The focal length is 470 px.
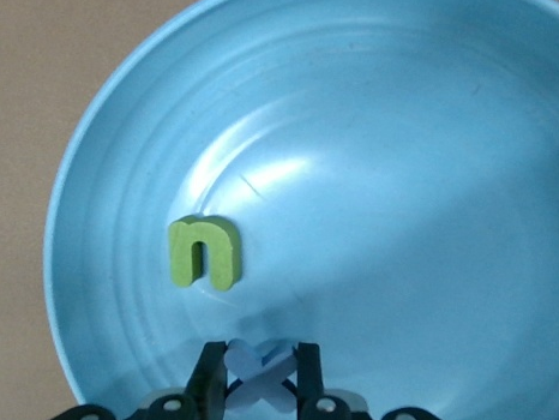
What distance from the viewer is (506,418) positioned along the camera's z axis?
15.9 centimetres

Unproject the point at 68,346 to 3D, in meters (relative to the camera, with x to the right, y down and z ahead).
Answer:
(-0.071, 0.046, 0.158)

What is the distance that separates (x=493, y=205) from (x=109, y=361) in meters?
0.144

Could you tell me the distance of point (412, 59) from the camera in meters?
0.139

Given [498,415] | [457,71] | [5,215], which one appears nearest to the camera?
[457,71]

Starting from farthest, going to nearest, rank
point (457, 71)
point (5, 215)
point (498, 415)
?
point (5, 215), point (498, 415), point (457, 71)

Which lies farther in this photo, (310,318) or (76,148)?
(310,318)

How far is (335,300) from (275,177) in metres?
0.048

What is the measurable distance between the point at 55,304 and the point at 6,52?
9.1cm

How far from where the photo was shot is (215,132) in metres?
0.156

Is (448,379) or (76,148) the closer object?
(76,148)

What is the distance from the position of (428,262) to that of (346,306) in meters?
0.032

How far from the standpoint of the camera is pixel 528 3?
0.115m

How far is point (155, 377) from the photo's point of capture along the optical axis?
0.572ft

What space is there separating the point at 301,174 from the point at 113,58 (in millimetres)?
77

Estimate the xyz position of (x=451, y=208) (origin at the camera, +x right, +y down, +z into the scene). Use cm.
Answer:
(5.6, -0.1, 15.1)

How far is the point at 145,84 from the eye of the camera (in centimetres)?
14.1

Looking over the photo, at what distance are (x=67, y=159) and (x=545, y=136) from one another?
0.145m

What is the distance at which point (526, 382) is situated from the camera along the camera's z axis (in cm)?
15.7

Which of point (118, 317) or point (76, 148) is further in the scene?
point (118, 317)

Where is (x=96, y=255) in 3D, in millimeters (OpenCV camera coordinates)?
(-63, 16, 162)

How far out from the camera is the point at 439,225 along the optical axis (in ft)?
0.501

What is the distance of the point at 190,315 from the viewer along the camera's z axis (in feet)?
0.563
